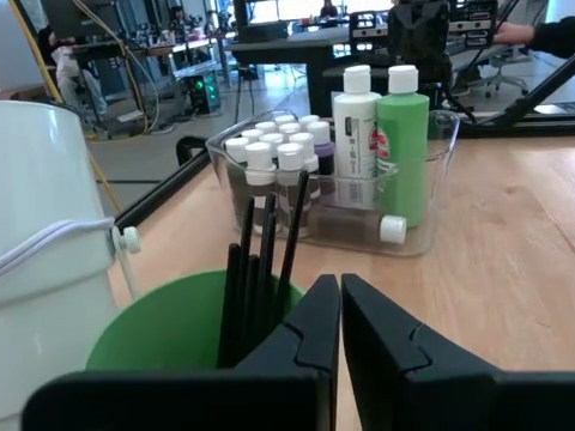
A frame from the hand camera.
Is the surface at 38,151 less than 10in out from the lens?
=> yep
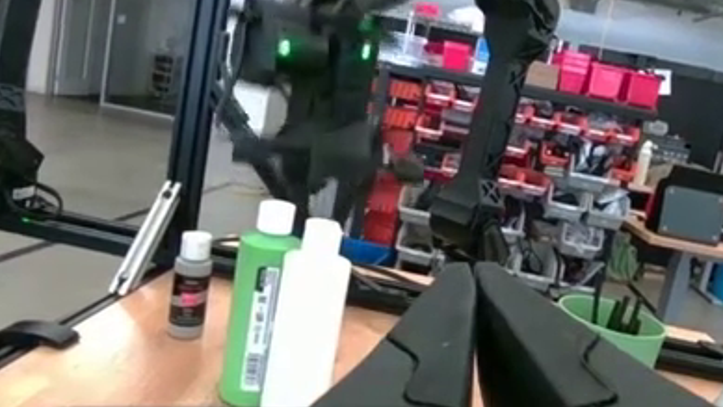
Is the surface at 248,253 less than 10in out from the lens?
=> nope
